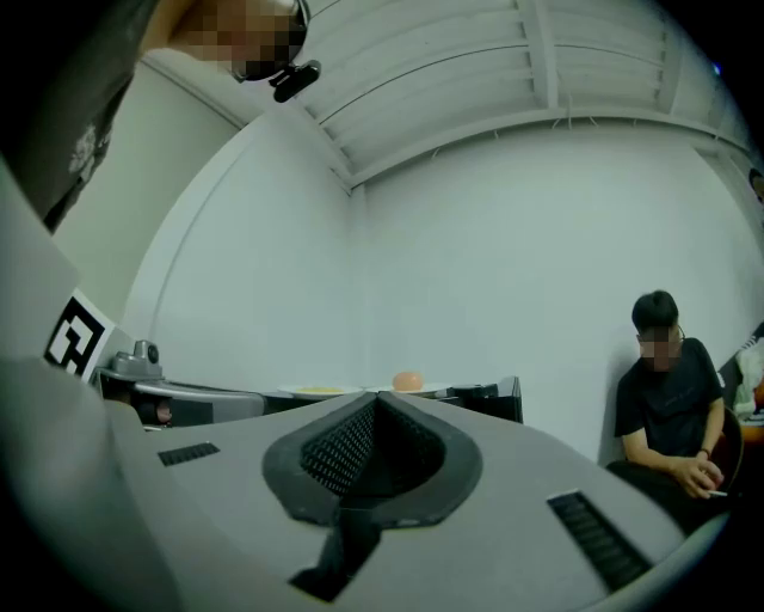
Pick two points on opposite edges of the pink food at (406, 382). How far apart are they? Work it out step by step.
Actual size ≈ 5.7 cm
Edge pixels: (392, 382), (423, 382)
Size in the image = 423 − 392 = 31 px
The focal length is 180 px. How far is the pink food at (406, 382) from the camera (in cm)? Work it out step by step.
Distance from the camera = focal length × actual size ÷ size in the image = 180 × 5.7 ÷ 31 = 33.1 cm
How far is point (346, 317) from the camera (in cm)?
116.6
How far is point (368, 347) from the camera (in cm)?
108.7
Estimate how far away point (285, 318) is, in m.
0.776
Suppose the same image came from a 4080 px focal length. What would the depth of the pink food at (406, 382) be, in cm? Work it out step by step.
Distance from the camera = focal length × actual size ÷ size in the image = 4080 × 5.7 ÷ 31 = 750.2 cm
